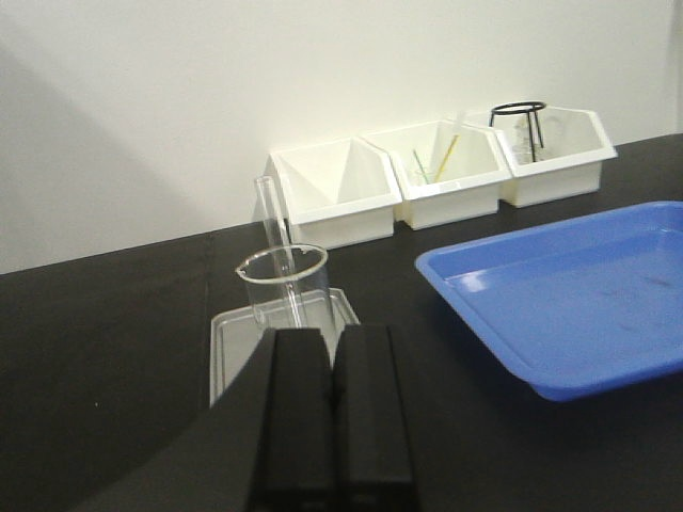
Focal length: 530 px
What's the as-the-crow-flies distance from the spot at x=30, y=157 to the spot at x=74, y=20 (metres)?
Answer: approximately 0.219 metres
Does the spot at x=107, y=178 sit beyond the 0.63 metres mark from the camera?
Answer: yes
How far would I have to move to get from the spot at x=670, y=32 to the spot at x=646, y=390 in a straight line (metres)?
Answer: approximately 0.853 metres
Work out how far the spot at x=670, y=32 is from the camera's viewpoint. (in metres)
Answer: approximately 0.964 metres
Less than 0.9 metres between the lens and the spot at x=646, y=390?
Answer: yes
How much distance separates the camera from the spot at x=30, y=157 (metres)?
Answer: approximately 0.826 metres
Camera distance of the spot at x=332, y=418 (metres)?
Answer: approximately 0.090 metres
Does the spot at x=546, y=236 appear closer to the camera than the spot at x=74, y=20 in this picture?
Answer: yes
